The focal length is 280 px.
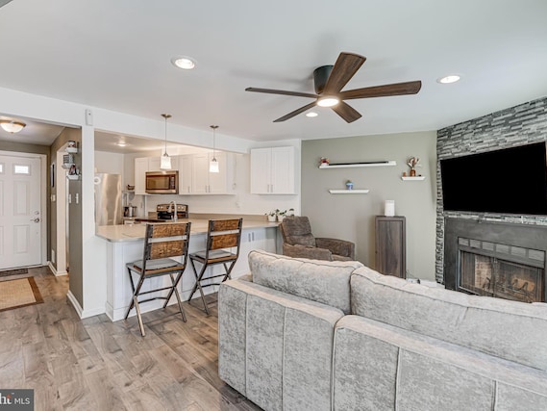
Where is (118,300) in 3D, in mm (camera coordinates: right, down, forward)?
(-1720, 1059, 3176)

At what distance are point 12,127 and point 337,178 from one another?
4710 mm

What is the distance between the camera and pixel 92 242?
3250mm

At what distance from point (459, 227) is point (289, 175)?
103 inches

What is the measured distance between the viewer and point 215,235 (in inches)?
134

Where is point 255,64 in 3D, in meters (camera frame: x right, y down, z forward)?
(-0.14, -1.10, 2.22)

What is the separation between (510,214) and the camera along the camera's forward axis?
324cm

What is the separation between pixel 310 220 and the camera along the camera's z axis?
5082 millimetres

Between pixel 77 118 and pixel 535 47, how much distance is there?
415cm

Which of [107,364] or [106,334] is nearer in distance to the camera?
[107,364]

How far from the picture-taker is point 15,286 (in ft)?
13.9

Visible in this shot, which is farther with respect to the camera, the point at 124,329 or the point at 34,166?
the point at 34,166

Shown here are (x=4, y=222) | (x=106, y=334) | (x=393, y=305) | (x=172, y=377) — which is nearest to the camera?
(x=393, y=305)

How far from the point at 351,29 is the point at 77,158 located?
327 cm

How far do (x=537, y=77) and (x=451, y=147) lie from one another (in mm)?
1605

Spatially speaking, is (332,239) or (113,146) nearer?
(332,239)

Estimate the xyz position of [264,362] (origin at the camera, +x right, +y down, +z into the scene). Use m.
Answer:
(-0.05, 0.92, 1.67)

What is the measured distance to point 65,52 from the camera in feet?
6.72

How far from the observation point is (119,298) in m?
3.18

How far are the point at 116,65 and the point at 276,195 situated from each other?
3.35 m

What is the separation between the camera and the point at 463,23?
1.69 metres

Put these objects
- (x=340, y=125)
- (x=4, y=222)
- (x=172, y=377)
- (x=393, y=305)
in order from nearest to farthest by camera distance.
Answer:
1. (x=393, y=305)
2. (x=172, y=377)
3. (x=340, y=125)
4. (x=4, y=222)

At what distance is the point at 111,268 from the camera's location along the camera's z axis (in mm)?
3231
